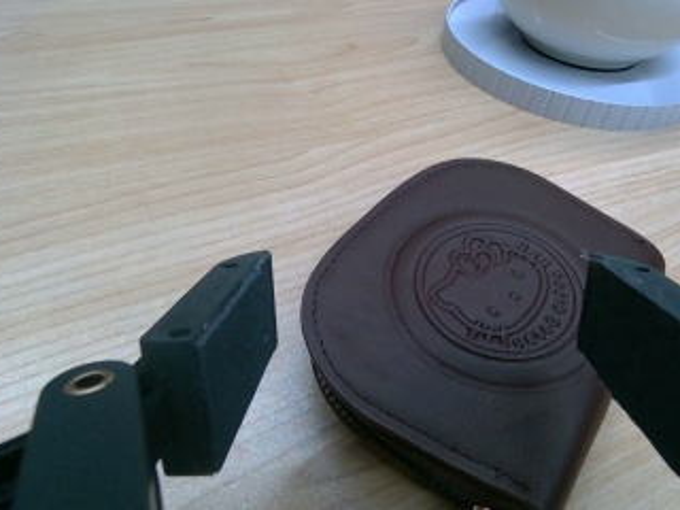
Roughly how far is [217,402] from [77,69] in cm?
24.5

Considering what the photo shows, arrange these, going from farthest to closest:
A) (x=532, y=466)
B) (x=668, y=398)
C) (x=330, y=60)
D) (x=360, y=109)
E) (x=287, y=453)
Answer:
(x=330, y=60), (x=360, y=109), (x=287, y=453), (x=532, y=466), (x=668, y=398)

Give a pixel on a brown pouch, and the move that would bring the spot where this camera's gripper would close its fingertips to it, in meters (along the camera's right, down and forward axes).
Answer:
[477, 319], offset (0.017, 0.010, 0.011)

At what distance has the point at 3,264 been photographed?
167mm

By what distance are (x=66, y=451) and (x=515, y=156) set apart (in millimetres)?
211

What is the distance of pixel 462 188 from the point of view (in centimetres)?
15.5

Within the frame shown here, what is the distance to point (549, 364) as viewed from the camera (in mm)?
116

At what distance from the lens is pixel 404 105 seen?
24.4 cm

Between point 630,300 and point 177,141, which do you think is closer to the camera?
point 630,300

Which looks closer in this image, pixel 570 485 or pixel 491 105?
pixel 570 485

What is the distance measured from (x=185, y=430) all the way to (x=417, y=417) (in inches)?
2.21

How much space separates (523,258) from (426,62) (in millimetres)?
183

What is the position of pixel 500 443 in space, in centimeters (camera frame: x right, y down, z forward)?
(3.7, 4.4, 10.4)

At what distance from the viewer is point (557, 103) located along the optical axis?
9.21 inches

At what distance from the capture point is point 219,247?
0.17m

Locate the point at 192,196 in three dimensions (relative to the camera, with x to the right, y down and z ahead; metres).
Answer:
(-0.059, -0.023, 0.191)

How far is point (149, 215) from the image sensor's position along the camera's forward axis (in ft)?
0.60

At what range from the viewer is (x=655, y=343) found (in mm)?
71
